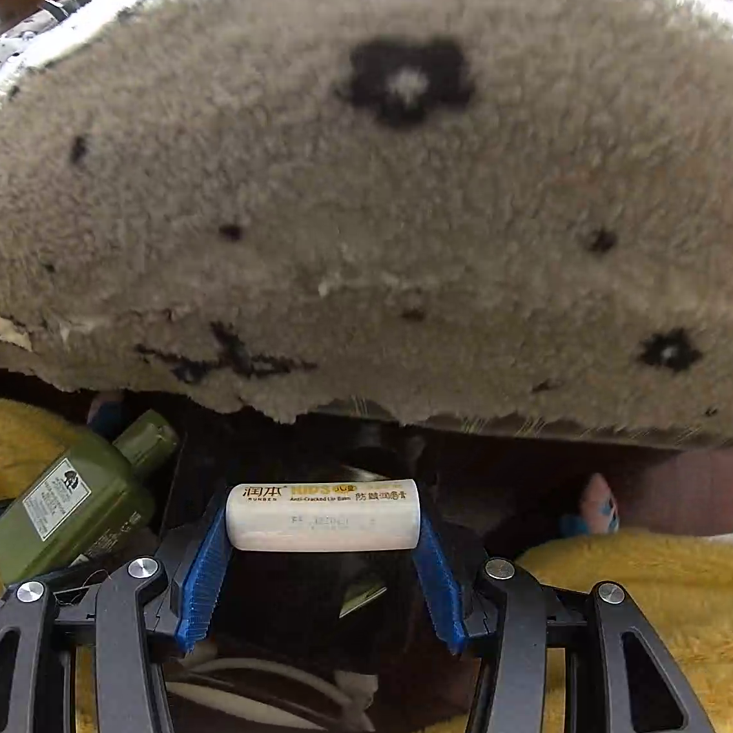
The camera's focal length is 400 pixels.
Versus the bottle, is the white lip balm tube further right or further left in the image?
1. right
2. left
1
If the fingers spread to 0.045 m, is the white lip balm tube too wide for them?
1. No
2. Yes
1
